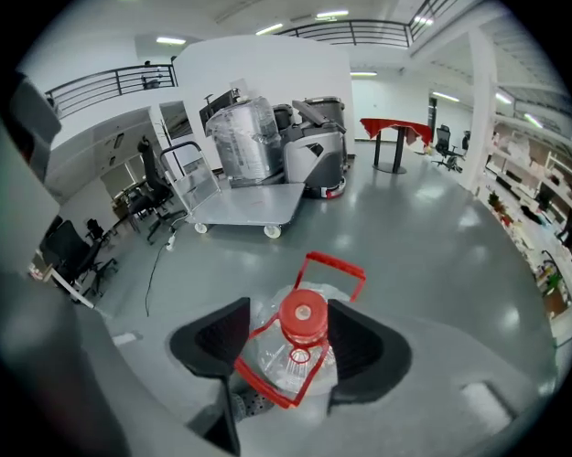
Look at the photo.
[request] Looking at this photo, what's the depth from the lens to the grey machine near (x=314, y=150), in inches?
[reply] 42.6
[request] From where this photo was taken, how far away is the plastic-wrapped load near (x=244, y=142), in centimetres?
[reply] 126.2
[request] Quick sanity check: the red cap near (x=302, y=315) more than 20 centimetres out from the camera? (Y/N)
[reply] N.
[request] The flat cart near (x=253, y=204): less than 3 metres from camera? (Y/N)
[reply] Y.
